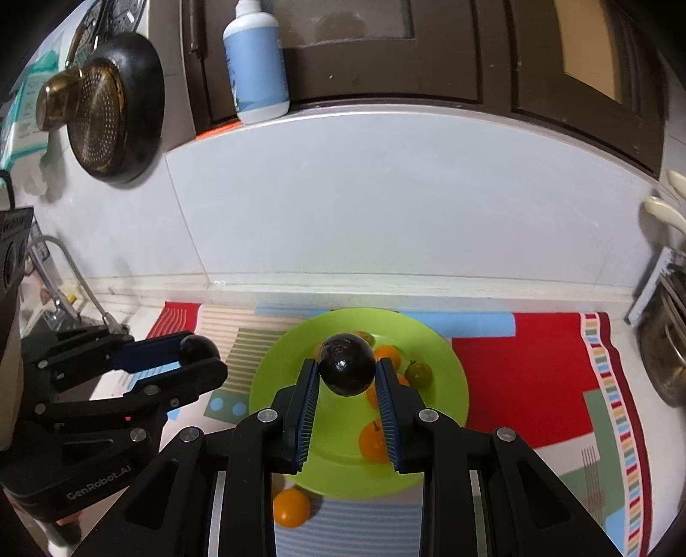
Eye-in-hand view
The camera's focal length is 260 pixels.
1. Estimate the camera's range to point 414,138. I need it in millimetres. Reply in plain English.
The depth of point 414,138 is 208 mm.
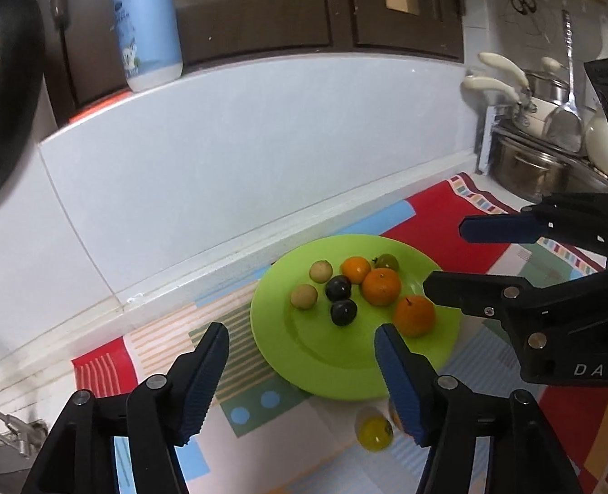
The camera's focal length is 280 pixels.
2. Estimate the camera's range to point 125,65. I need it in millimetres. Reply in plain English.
The depth of point 125,65 is 177 mm.
